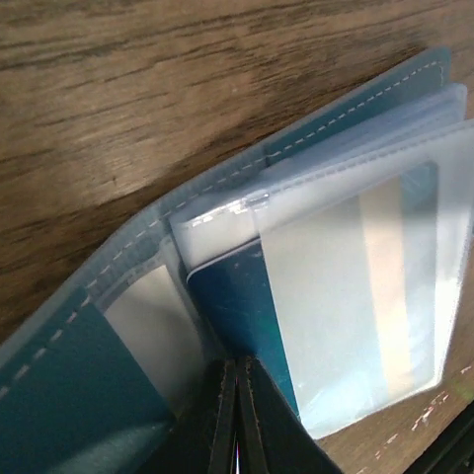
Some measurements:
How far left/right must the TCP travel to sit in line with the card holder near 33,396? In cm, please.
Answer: Left by 3.4 cm
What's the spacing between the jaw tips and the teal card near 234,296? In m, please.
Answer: About 0.029 m
